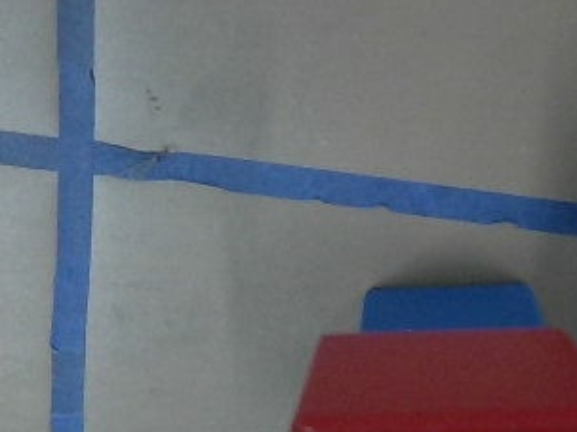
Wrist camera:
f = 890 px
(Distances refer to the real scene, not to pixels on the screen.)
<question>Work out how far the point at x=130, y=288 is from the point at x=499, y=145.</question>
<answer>roughly 11.5 cm</answer>
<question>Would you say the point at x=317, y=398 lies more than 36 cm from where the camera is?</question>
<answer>no</answer>
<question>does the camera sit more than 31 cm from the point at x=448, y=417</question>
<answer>no</answer>
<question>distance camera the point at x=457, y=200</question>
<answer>roughly 24.4 cm</answer>
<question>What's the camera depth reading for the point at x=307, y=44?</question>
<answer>roughly 23.5 cm</answer>
